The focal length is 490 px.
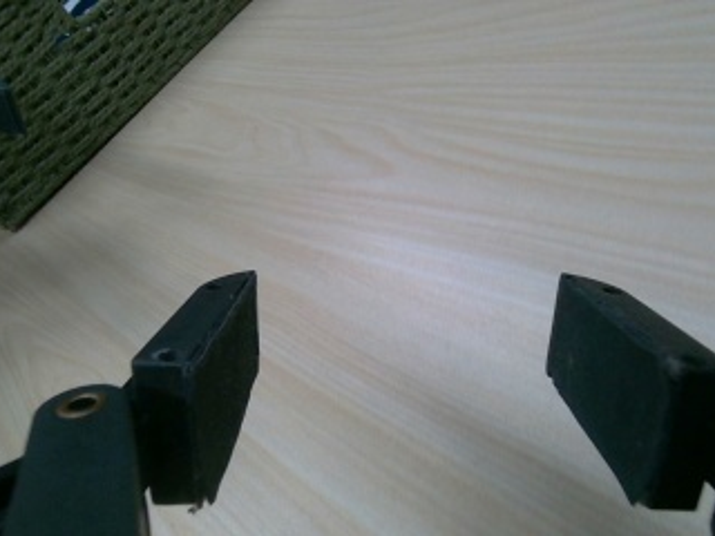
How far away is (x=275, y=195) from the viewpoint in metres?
0.261

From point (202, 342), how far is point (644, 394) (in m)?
0.064

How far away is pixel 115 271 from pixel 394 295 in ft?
0.592

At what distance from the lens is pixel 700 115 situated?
182 millimetres

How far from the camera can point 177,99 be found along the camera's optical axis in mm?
387

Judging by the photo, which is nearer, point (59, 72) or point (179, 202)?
point (179, 202)

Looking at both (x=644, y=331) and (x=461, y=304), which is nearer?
(x=644, y=331)

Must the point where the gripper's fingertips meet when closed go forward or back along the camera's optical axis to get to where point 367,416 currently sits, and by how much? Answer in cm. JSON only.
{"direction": "forward", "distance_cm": 5.5}

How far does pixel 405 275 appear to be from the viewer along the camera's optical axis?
195 millimetres

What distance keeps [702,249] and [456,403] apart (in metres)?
0.092

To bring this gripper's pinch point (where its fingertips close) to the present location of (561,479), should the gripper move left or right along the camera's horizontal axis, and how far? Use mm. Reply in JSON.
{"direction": "right", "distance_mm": 48}

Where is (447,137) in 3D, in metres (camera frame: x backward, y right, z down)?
(-0.232, 0.043, -0.062)

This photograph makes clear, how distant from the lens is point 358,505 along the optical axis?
0.152 m

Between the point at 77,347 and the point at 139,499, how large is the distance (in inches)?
9.50

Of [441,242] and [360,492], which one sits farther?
[441,242]

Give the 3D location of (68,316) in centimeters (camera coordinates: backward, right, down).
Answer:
(-27.6, -16.5, 2.7)

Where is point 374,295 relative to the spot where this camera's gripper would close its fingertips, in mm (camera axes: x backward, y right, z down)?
(-83, -2, 5)

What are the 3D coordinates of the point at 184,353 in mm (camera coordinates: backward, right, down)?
(-68, -24, 12)

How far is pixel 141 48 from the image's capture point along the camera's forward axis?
1.282 feet

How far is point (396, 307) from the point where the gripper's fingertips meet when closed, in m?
0.077

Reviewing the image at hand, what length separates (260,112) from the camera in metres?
0.319

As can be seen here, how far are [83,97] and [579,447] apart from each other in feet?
1.326

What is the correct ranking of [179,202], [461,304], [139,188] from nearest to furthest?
[461,304] < [179,202] < [139,188]

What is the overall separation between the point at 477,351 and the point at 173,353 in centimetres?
11.8

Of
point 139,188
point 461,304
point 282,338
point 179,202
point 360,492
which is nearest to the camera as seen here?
point 360,492

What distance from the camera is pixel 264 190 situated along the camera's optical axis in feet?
0.879

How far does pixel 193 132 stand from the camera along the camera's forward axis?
1.123 feet
